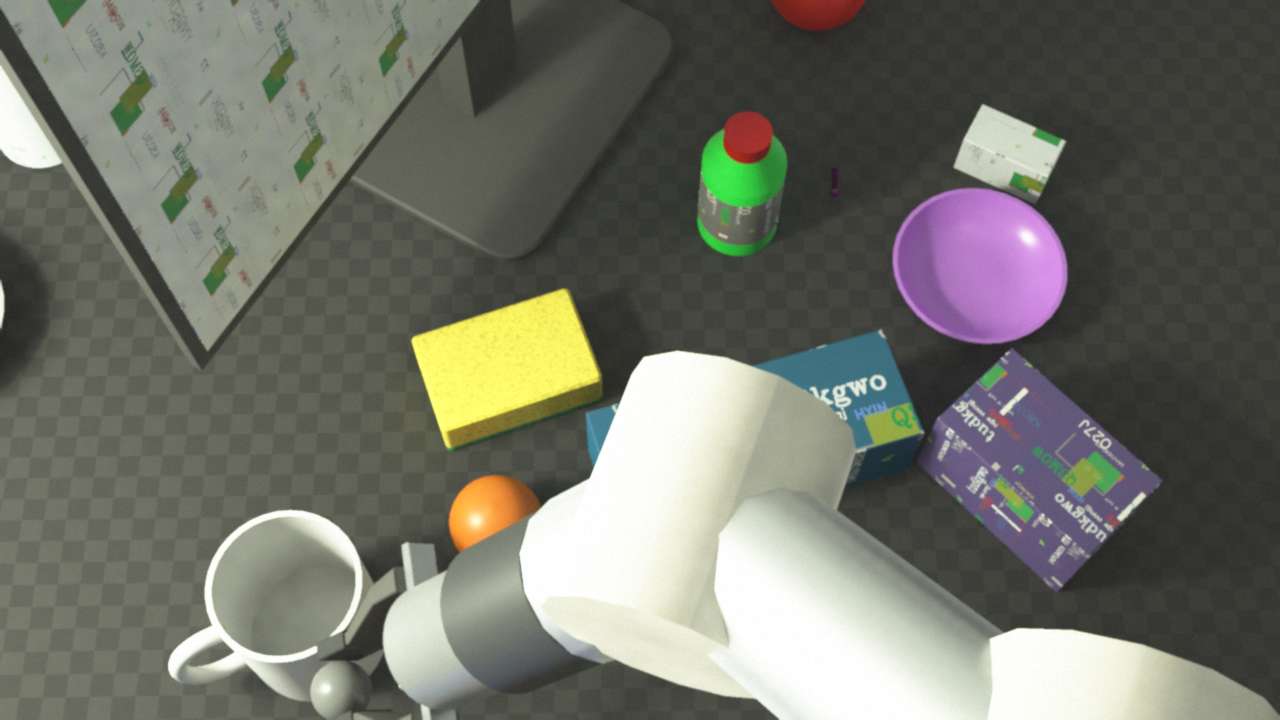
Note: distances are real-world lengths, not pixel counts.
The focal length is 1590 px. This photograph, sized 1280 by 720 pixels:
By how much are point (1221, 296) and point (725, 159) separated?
352mm

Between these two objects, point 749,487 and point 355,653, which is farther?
point 355,653

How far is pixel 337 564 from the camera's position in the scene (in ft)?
3.18

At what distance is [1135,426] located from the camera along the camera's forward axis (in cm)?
102.3

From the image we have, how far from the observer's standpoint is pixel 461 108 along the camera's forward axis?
1.10 metres

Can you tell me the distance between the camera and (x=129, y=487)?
1003 mm

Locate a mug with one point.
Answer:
(278, 602)

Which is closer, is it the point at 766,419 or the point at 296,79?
the point at 766,419

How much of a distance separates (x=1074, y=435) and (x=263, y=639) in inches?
19.71

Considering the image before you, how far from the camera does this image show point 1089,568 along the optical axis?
98.5cm

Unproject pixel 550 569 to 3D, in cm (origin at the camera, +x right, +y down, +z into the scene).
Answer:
(-3.6, 8.4, 64.1)

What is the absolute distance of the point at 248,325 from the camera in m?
1.05

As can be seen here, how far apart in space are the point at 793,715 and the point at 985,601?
45.1cm

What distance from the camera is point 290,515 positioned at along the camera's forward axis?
88.7cm

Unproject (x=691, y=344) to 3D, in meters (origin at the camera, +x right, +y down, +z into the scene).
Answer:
(0.034, -0.010, 1.045)

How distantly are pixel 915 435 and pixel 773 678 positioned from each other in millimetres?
416

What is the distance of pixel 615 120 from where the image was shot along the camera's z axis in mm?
1102

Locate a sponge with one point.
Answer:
(508, 369)

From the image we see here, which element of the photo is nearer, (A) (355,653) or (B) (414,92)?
(A) (355,653)
